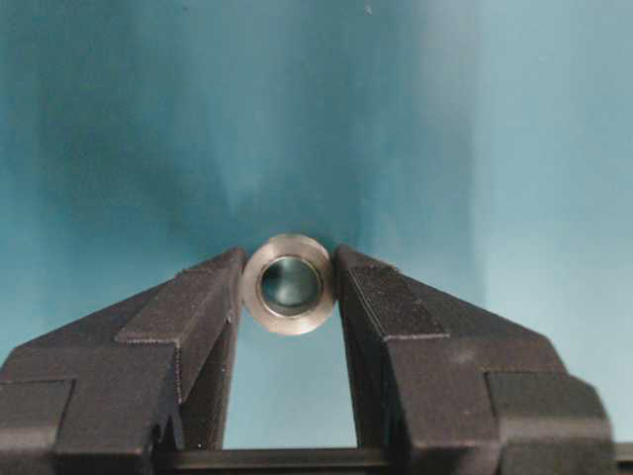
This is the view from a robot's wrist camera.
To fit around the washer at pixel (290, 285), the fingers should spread 2.2 cm.
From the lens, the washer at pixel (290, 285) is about 16.3 cm away.
